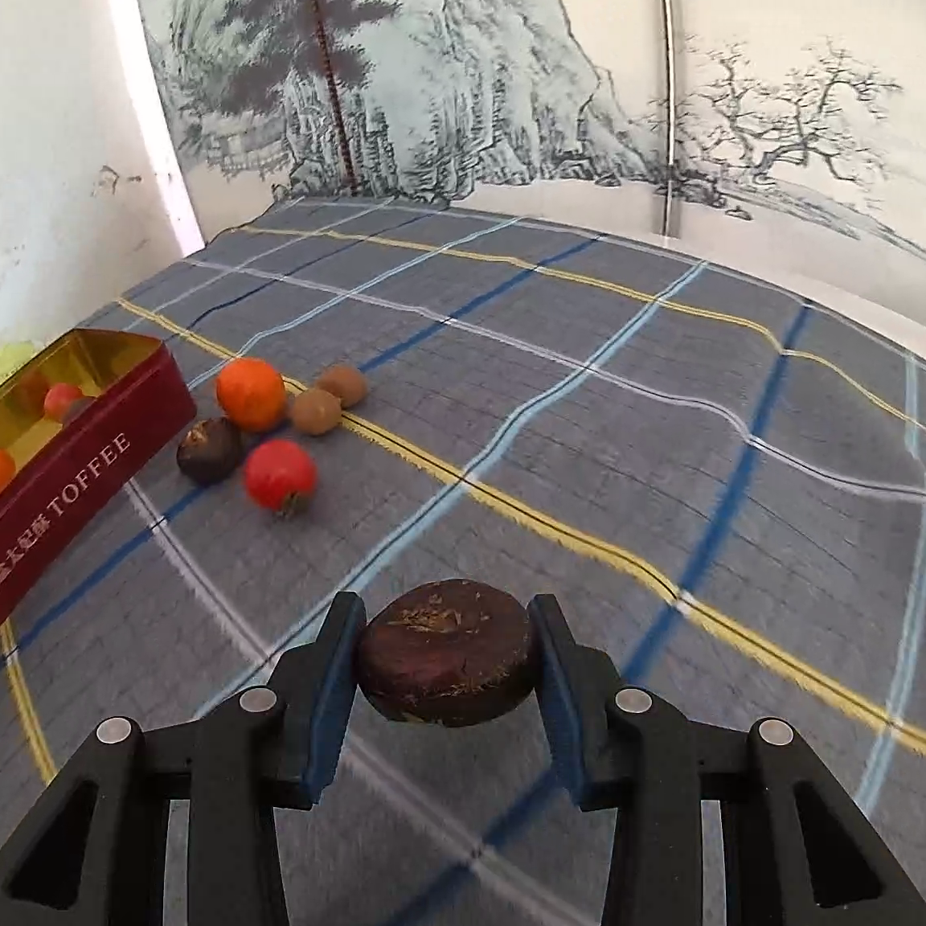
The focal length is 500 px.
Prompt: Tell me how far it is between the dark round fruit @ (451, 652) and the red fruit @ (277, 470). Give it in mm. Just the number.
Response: 128

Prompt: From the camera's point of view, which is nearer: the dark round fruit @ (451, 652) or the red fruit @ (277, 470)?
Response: dark round fruit

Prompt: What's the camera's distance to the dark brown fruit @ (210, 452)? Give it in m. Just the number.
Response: 0.220

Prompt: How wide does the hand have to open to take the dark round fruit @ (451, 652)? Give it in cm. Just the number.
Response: 3.8

